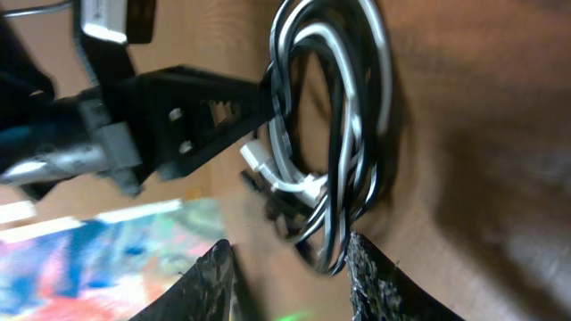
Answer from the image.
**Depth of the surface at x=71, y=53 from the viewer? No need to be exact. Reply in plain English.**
From the viewpoint of this photo, the surface at x=71, y=53 is 0.68 metres away.

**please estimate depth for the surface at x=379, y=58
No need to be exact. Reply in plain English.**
The range from the camera to the surface at x=379, y=58 is 0.11 metres.

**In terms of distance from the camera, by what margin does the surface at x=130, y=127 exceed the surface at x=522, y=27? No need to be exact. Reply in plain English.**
The extra depth of the surface at x=130, y=127 over the surface at x=522, y=27 is 0.10 metres.

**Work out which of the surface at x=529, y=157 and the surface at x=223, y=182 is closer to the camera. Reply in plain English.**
Of the surface at x=529, y=157 and the surface at x=223, y=182, the shallower in depth is the surface at x=529, y=157.

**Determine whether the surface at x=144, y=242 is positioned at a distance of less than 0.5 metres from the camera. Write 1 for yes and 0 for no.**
0

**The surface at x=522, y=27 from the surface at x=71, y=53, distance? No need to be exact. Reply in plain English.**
distance from the surface at x=522, y=27 to the surface at x=71, y=53 is roughly 0.86 metres

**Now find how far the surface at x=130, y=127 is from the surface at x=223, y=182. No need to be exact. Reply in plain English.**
The Euclidean distance from the surface at x=223, y=182 to the surface at x=130, y=127 measures 0.45 metres.

